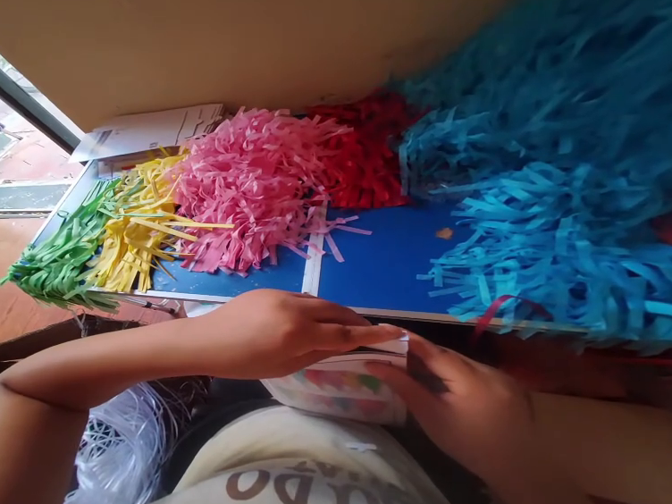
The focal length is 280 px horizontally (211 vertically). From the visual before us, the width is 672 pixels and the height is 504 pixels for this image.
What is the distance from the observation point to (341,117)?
576 millimetres

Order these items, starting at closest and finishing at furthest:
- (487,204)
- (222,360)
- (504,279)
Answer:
(222,360), (504,279), (487,204)

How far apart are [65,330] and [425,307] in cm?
65.2

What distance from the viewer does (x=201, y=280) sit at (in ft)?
1.344

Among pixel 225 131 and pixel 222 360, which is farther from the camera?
pixel 225 131

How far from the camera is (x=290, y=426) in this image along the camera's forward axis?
332 millimetres

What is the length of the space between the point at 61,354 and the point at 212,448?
10.74 inches

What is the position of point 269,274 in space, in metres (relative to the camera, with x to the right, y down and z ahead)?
(-0.101, 0.047, 0.419)

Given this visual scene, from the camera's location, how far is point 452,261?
0.425 metres

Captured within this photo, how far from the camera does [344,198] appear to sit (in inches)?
19.57

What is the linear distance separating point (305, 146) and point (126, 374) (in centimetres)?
48.4

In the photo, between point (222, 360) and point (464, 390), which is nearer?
point (222, 360)

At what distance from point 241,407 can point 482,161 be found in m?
0.584

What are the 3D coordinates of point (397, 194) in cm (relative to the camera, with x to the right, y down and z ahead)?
(8.9, -11.8, 48.8)

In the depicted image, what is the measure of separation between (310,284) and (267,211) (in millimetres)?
170

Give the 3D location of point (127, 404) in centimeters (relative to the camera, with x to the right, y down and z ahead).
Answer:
(-33.9, 34.0, 38.5)

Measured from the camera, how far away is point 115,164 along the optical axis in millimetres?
567

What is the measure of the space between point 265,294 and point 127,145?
0.670m

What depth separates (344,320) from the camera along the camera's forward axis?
213 millimetres

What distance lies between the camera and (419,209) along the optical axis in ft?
1.588

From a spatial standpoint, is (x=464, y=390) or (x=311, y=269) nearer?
(x=464, y=390)

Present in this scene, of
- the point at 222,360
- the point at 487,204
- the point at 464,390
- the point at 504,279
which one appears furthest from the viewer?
the point at 487,204

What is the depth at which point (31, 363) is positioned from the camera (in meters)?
0.185
